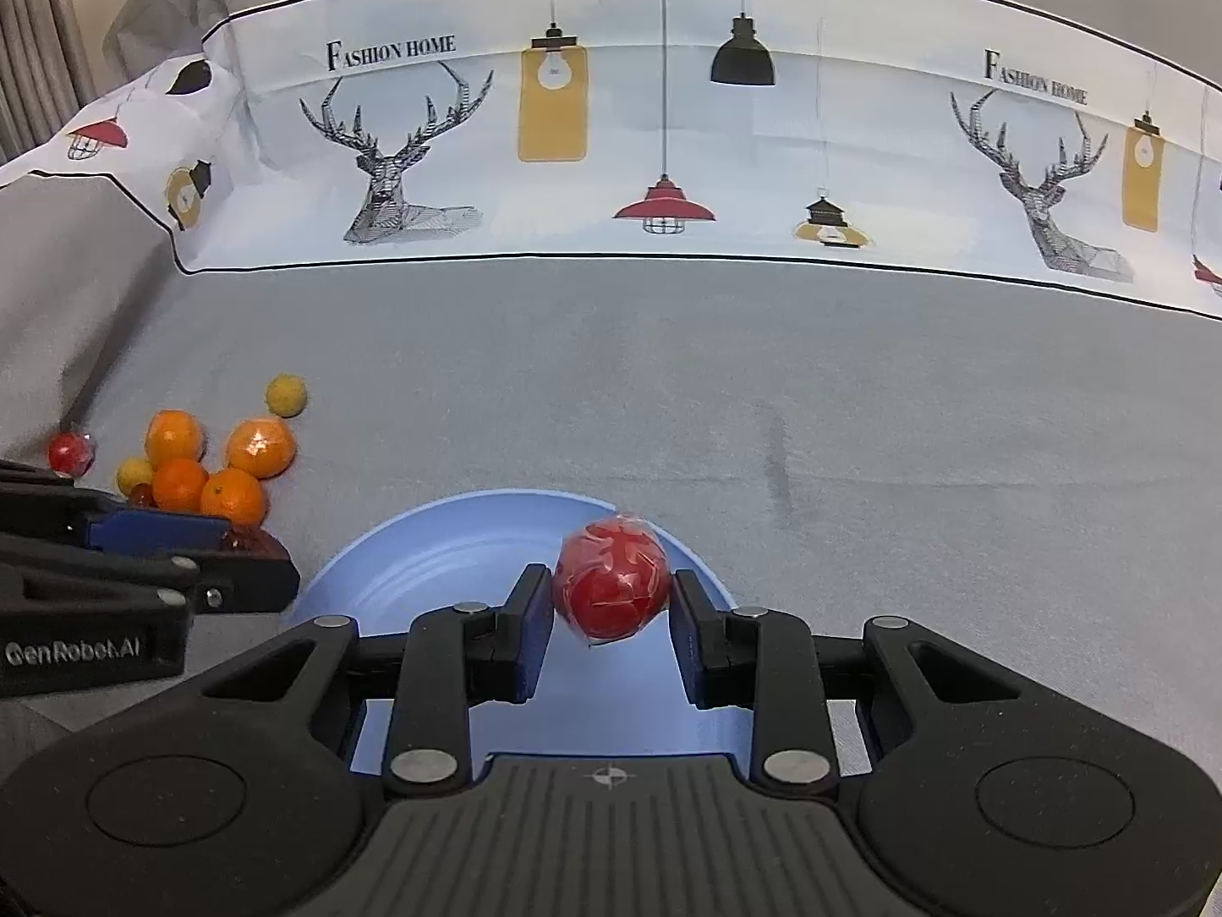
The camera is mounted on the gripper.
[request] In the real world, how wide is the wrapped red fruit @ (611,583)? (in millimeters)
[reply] 27 mm
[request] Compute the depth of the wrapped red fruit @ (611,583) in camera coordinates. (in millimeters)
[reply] 130 mm
